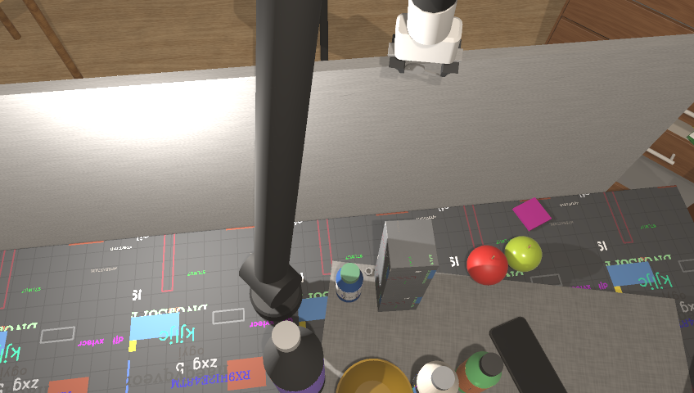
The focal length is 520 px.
**Which is farther away in this picture, the box at pixel 405,264 or point 588,104?
a. the box at pixel 405,264 b. point 588,104**
b. point 588,104

**What's the depth to point 98,329?
a. 84 cm b. 152 cm**
a. 84 cm

**Work out whether the bottle at pixel 435,379 or point 516,379 is the more distant one.
a. the bottle at pixel 435,379 b. point 516,379**
b. point 516,379

